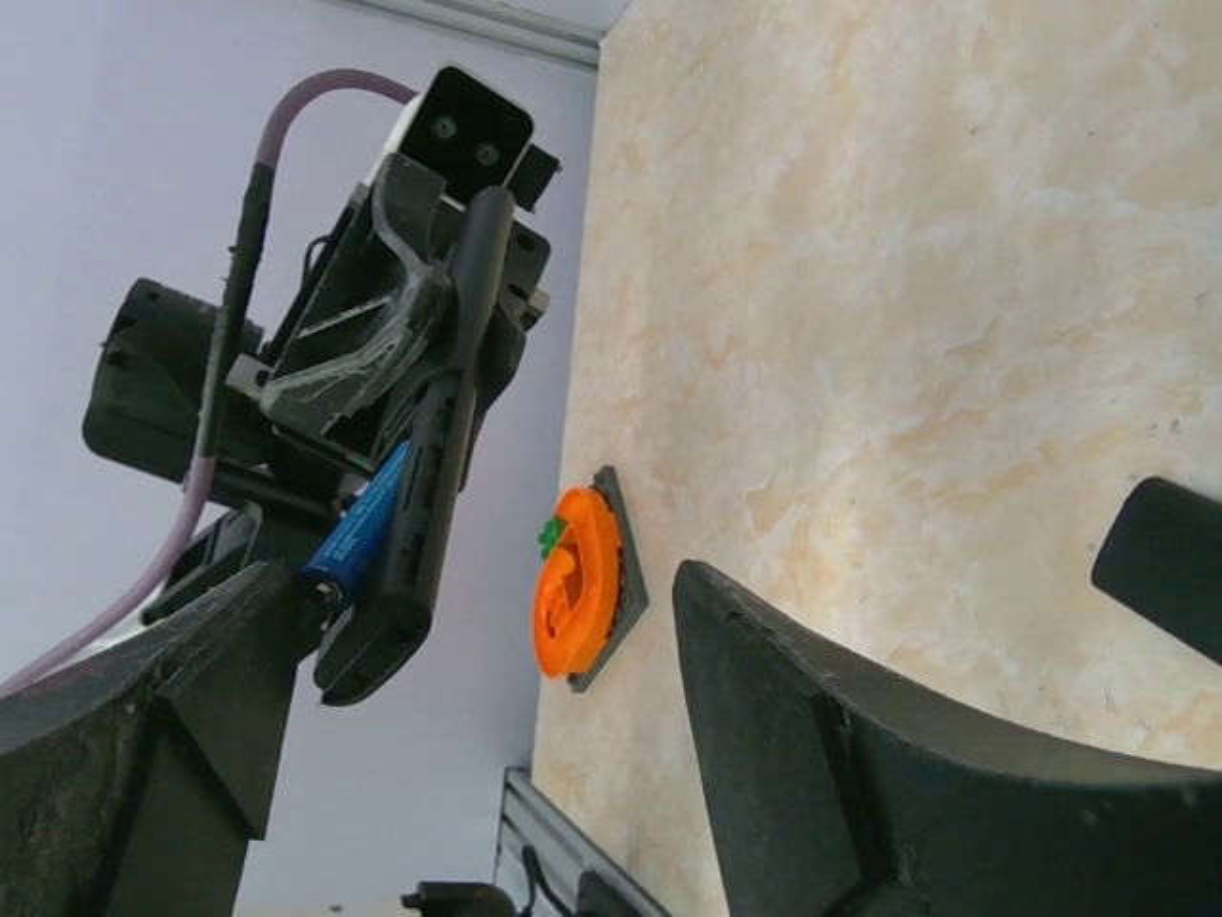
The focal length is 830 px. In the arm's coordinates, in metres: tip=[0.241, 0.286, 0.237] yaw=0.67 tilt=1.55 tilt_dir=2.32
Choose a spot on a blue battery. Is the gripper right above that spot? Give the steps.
Blue battery: pixel (361, 530)
Going straight down, the gripper lands at: (482, 577)
Error right in the picture ~ -0.002 m
Error up in the picture ~ 0.008 m
Picture right, in the arm's axes = (cos(yaw), sin(yaw)) = (cos(0.67), sin(0.67)) = (0.784, 0.621)
Picture up, in the arm's axes = (-sin(yaw), cos(yaw)) = (-0.621, 0.784)
Move = error right * picture right + error up * picture up = -0.002 * (0.784, 0.621) + 0.008 * (-0.621, 0.784) = (-0.007, 0.005) m
Goal = tip + move = (0.241, 0.286) + (-0.007, 0.005) = (0.234, 0.291) m
Length of the move = sqrt((-0.007)**2 + 0.005**2) = 0.009 m
Lined up (within 0.02 m)? 0.009 < 0.02, so yes
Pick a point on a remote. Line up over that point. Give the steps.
Remote: pixel (443, 459)
Going straight down, the gripper lands at: (482, 577)
Error right in the picture ~ 0.005 m, after correcting for the viewing angle (in raw pixels, the point is left of the landing spot)
Error up in the picture ~ 0.022 m
Picture right, in the arm's axes = (cos(yaw), sin(yaw)) = (cos(0.67), sin(0.67)) = (0.784, 0.621)
Picture up, in the arm's axes = (-sin(yaw), cos(yaw)) = (-0.621, 0.784)
Move = error right * picture right + error up * picture up = 0.005 * (0.784, 0.621) + 0.022 * (-0.621, 0.784) = (-0.010, 0.020) m
Goal = tip + move = (0.241, 0.286) + (-0.010, 0.020) = (0.231, 0.306) m
Length of the move = sqrt((-0.010)**2 + 0.020**2) = 0.022 m
Lined up already (within 0.02 m)? 0.022 >= 0.02, so no
